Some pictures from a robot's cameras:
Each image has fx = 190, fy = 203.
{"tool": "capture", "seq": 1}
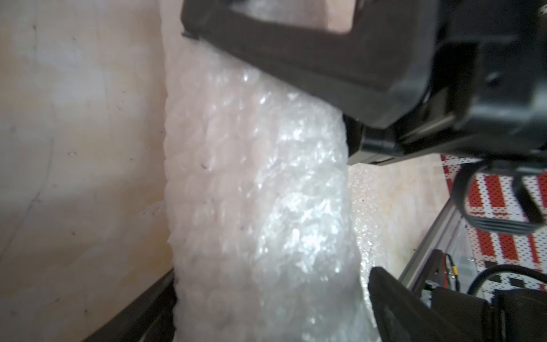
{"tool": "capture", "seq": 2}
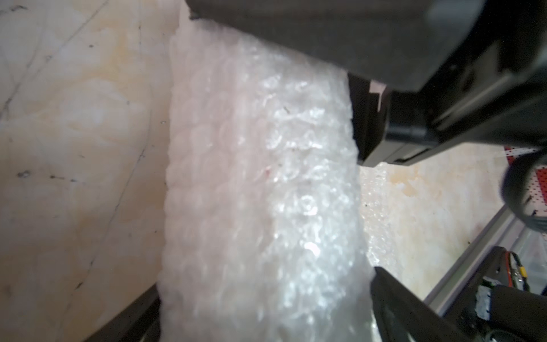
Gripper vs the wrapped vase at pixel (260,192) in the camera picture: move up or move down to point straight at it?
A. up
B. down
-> A
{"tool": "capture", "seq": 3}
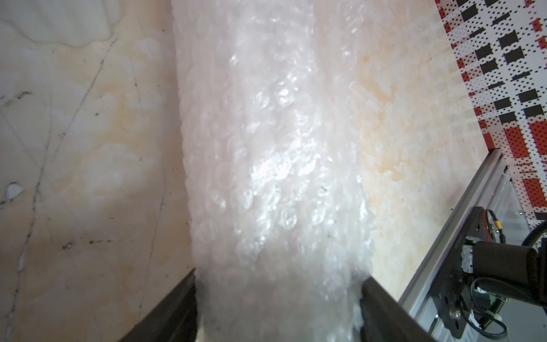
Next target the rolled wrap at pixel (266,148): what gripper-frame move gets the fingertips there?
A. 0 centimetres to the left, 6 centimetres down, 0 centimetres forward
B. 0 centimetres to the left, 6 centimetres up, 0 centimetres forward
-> B
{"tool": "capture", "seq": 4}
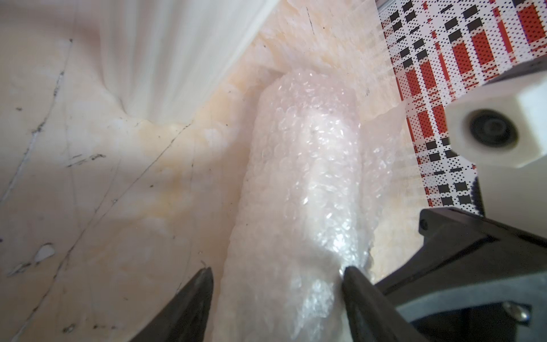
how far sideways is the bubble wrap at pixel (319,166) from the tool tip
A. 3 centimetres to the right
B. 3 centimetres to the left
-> A
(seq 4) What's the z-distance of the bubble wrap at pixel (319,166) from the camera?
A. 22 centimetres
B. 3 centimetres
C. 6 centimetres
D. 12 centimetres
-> D
